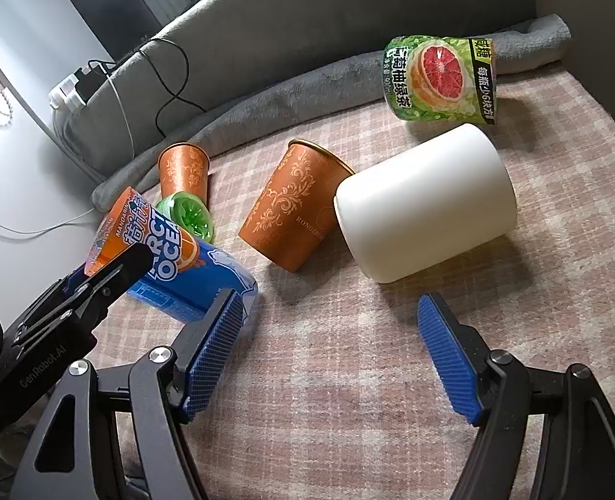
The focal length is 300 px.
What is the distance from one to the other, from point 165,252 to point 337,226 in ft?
0.445

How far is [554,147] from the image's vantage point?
7.00 inches

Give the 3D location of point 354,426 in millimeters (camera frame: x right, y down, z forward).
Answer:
(26, 108, 160)

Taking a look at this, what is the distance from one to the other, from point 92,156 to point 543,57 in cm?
76.4

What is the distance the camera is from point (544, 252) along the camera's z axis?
0.152 m

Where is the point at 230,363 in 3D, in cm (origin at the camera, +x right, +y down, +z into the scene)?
(-6.2, 9.1, 22.3)

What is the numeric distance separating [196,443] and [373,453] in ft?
0.462

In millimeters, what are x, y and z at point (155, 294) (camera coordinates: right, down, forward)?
(-100, 32, 181)

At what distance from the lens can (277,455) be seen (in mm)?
168

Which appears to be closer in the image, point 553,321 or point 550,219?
point 553,321

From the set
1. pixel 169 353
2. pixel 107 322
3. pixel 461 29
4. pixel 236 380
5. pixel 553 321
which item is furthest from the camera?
pixel 107 322

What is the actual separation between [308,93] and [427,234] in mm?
254

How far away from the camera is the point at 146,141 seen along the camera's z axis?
0.460m

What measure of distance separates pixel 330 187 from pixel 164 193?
0.221 m

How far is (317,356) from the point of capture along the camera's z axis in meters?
0.195

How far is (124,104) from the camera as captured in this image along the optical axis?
38.7cm

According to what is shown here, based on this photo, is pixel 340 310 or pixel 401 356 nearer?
pixel 401 356

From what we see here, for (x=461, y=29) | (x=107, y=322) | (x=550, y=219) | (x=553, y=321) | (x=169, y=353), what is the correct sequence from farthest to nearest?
(x=107, y=322) → (x=461, y=29) → (x=550, y=219) → (x=553, y=321) → (x=169, y=353)

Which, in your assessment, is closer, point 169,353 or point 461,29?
point 169,353

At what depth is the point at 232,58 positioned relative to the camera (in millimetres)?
326

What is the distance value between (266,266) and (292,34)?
0.273 m

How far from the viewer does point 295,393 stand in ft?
0.615

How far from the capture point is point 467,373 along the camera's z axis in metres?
0.072
